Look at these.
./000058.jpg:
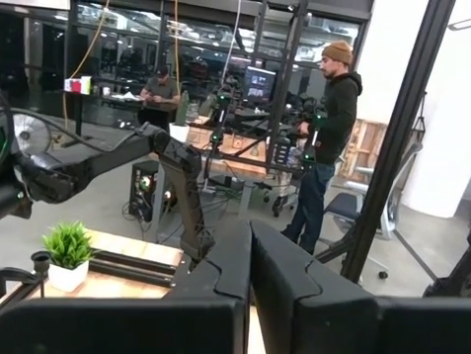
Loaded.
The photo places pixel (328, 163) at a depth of 2.26 metres.
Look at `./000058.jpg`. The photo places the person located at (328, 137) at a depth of 2.20 metres.
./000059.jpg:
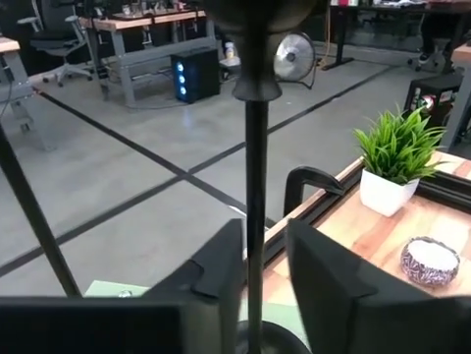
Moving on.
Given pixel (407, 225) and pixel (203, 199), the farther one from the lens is pixel (203, 199).
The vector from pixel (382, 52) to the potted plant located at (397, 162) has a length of 4.42 metres.
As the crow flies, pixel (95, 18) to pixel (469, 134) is 3.20 metres.
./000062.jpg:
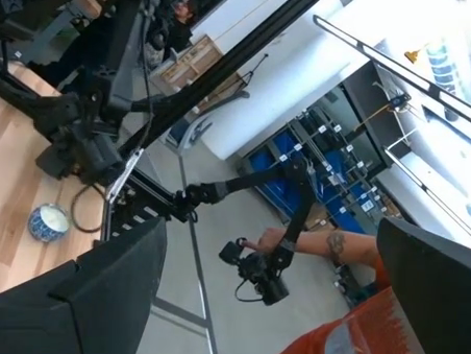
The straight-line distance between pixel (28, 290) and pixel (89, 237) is 0.61 metres.
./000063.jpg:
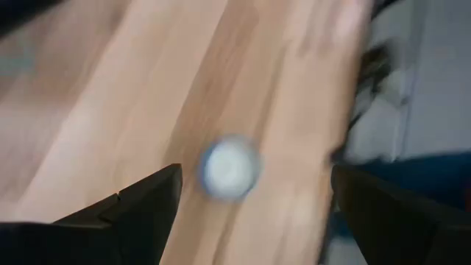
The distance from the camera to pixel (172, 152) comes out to 0.26 metres.
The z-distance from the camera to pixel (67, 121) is 0.22 metres.
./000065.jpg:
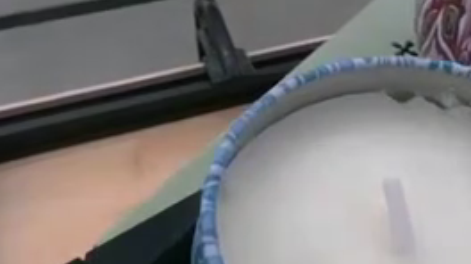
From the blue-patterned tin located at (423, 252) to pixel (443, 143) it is 0.02 metres.
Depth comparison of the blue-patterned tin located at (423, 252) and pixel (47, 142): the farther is pixel (47, 142).
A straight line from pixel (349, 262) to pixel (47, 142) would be 0.28 metres long.
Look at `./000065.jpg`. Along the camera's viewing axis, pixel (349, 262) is 0.08 metres out.
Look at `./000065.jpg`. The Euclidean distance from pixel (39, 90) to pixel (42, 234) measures 1.46 metres.
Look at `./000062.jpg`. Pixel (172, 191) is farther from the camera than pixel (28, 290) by 0.89 metres.
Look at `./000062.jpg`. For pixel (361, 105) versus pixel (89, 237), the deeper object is pixel (361, 105).
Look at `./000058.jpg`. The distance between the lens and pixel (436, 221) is 4.03 metres.
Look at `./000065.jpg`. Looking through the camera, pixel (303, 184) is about 0.09 metres away.
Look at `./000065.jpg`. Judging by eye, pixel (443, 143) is 0.09 metres from the camera.
